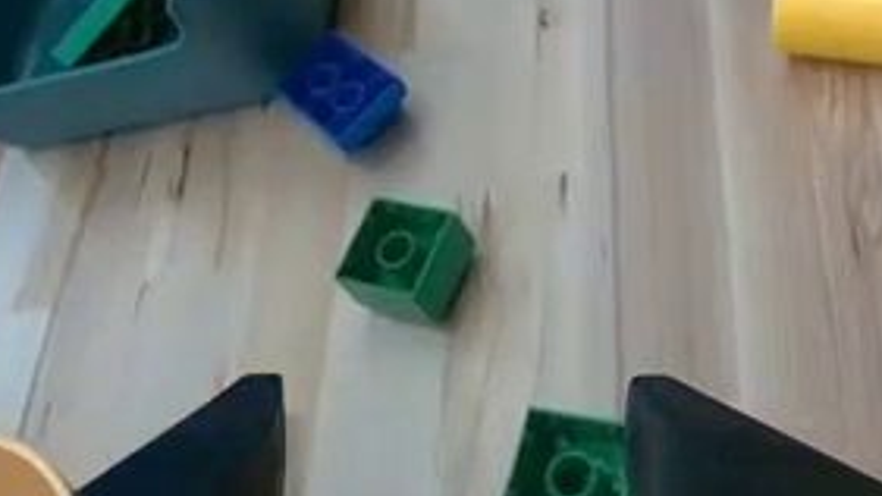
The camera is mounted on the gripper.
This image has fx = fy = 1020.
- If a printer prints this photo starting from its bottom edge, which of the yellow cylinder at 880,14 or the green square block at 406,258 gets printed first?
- The green square block
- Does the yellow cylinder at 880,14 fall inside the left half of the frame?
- No
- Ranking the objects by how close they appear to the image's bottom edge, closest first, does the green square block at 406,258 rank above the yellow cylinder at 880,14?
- Yes
